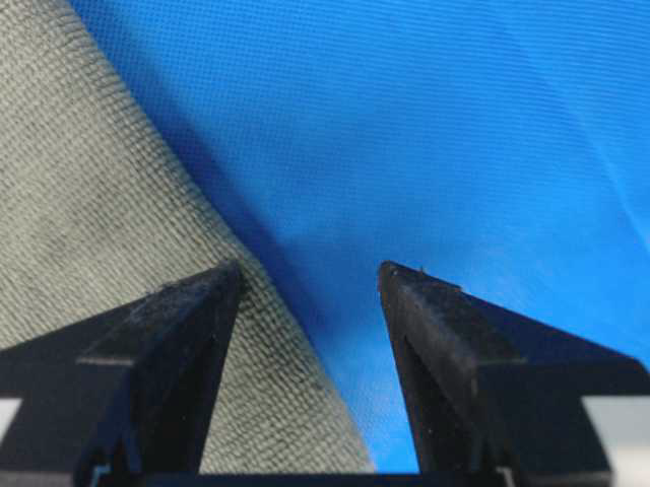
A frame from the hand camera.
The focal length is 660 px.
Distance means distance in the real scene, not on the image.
Operator: Give an estimate of the distance between the point at (x=134, y=146) and the point at (x=34, y=108).
Robot: 0.9 inches
Operator: The point at (x=463, y=144) — depth?
Robot: 6.6 inches
Operator: Please tell me the depth of the point at (x=125, y=160) as seen from the camera.
Robot: 5.8 inches
Operator: From where this photo was taken, how far away is the point at (x=39, y=113)?
Robot: 5.7 inches
Operator: Check whether the distance from the camera to the point at (x=134, y=146) exceeds 10 inches.
Robot: no
Operator: Range to the point at (x=52, y=225)?
Robot: 5.8 inches
Operator: Please report the distance between the lens and the point at (x=34, y=108).
Robot: 5.7 inches
